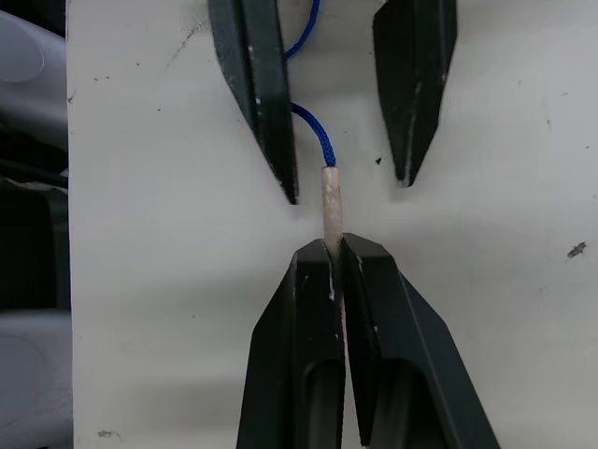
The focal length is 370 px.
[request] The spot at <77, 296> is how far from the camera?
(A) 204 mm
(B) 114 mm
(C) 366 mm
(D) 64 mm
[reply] (B)
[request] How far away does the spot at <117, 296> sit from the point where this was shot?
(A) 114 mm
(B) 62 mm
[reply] (A)
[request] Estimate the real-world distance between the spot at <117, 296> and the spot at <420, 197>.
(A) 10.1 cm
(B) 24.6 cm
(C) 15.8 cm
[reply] (A)
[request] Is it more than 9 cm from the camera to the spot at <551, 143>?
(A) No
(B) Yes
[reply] (B)
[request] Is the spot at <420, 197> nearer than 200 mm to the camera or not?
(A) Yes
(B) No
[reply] (A)
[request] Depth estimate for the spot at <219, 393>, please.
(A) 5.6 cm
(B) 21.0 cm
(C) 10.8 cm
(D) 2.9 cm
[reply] (C)
